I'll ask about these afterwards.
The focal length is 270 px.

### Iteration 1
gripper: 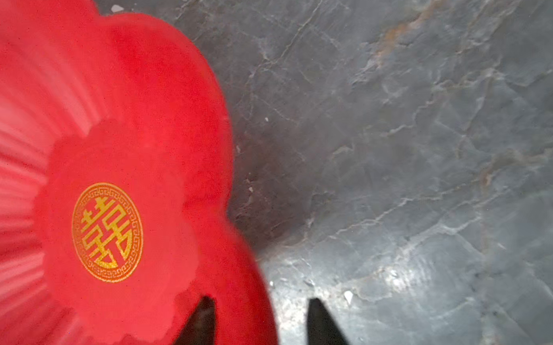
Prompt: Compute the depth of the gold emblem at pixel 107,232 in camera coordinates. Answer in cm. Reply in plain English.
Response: Close to 17.3 cm.

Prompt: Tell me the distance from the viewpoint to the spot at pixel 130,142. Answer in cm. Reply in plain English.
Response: Its depth is about 16.0 cm.


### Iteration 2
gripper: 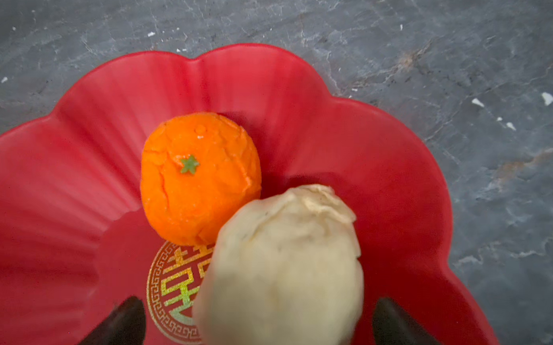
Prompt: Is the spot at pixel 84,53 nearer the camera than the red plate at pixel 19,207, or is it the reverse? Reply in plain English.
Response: The closer one is the red plate at pixel 19,207.

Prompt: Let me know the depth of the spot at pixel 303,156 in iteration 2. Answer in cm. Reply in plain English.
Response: About 16.4 cm.


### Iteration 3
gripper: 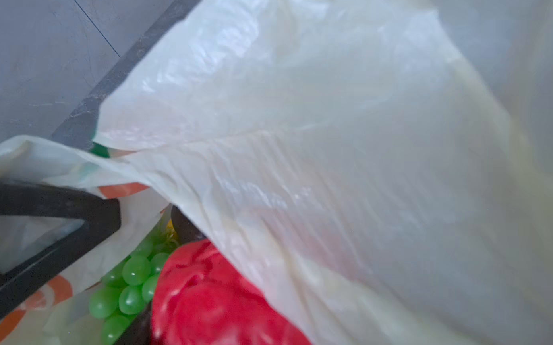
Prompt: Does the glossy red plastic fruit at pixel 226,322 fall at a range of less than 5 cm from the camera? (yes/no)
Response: No.


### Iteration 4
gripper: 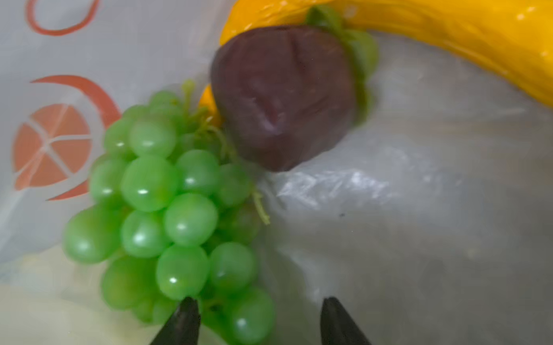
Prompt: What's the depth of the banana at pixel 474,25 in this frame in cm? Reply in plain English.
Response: The depth is 10.0 cm.


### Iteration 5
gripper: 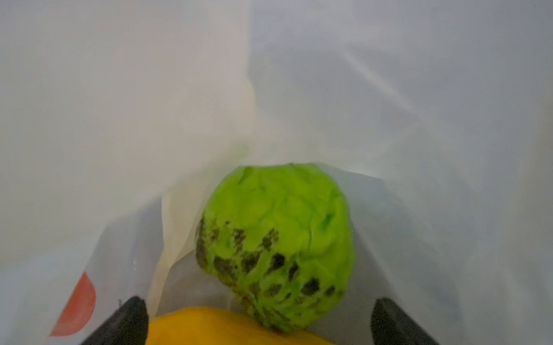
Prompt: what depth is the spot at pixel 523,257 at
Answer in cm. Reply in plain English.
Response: Somewhere near 14.0 cm.

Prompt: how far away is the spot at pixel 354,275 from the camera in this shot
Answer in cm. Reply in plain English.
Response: Close to 15.0 cm.

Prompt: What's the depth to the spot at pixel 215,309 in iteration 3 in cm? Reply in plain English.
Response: Somewhere near 6.9 cm.


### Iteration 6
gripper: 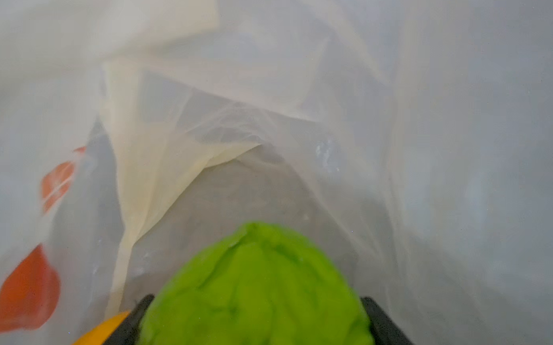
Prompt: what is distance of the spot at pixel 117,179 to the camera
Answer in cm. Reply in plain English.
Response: Depth: 18.5 cm.

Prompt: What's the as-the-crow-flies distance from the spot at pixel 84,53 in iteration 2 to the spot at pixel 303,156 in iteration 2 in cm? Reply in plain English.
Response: Just about 23.1 cm.

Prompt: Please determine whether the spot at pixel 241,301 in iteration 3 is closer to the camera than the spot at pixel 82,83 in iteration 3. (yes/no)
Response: Yes.

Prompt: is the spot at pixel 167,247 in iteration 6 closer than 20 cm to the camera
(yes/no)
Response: Yes.

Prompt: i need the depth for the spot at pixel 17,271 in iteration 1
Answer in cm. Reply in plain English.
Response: It's 17.7 cm away.

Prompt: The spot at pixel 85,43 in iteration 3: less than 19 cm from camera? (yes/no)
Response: No.

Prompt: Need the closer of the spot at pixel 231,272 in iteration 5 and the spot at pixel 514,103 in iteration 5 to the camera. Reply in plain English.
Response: The spot at pixel 231,272 in iteration 5 is nearer the lens.

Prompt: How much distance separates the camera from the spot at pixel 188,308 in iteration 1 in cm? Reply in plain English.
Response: Close to 16.0 cm.

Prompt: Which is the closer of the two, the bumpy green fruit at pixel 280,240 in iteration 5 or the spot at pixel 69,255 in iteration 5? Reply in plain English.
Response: The bumpy green fruit at pixel 280,240 in iteration 5 is closest.

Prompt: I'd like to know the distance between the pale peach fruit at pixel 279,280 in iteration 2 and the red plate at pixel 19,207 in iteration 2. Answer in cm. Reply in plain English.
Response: Looks like 15.6 cm.

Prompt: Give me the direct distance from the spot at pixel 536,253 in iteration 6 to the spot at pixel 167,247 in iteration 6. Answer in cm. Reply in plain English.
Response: 19.2 cm

